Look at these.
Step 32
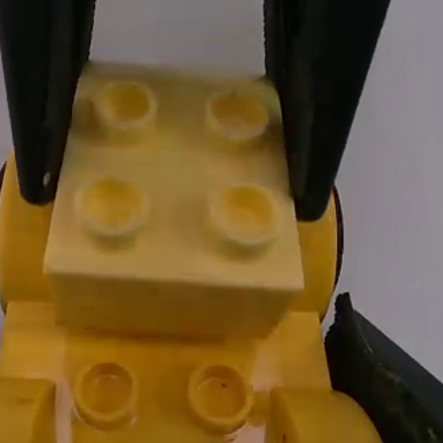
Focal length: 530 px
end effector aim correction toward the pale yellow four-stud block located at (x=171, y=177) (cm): right by 0, then up by 4
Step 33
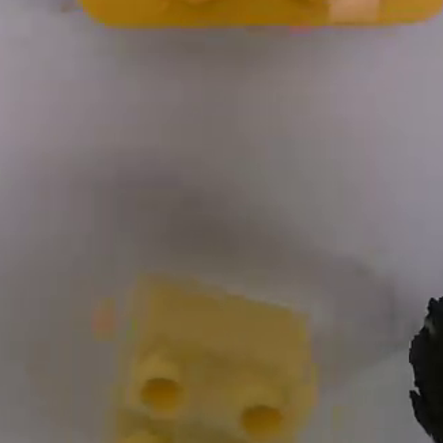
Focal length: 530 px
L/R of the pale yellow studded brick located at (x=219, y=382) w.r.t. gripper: right
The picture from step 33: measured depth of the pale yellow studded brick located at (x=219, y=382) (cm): 9
